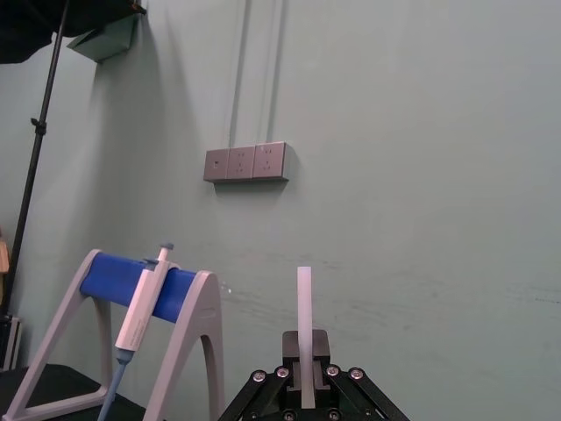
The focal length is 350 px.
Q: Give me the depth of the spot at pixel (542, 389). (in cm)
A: about 53.4 centimeters
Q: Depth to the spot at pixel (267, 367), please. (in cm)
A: about 80.0 centimeters
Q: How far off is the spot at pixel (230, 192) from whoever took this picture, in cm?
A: about 95.0 centimeters
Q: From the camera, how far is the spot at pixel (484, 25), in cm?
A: about 66.1 centimeters
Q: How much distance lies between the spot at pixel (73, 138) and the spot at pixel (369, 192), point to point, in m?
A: about 1.387 meters
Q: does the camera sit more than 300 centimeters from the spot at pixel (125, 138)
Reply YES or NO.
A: NO
